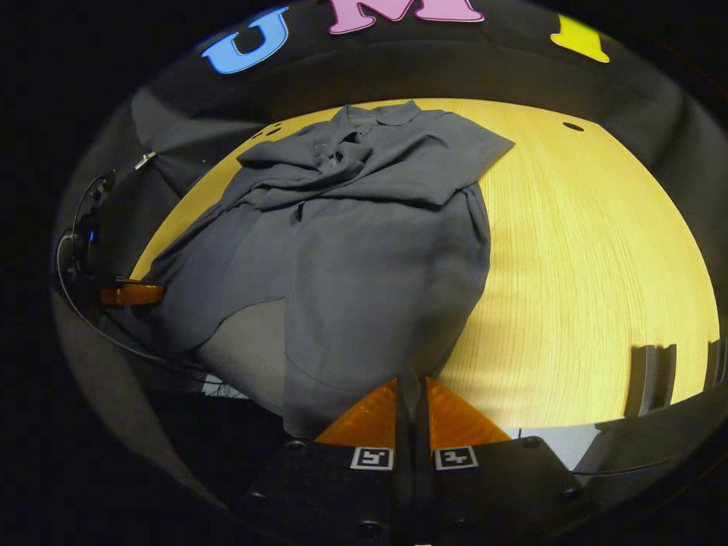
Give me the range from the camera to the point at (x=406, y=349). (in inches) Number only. 6
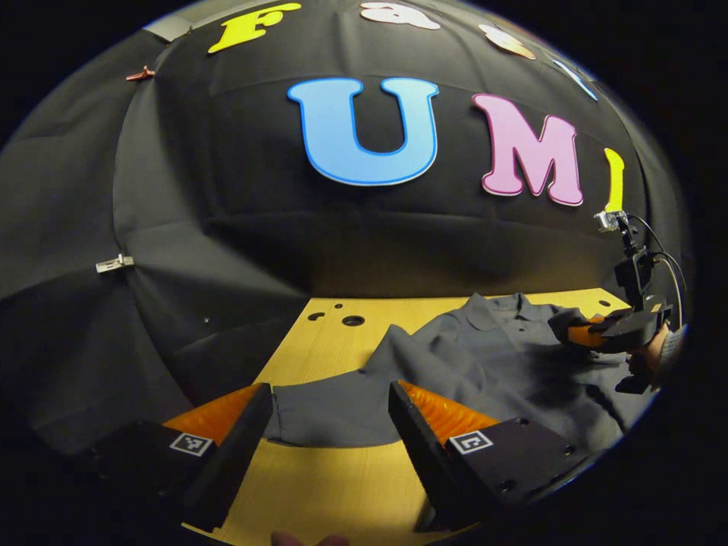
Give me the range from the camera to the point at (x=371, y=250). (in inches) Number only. 23
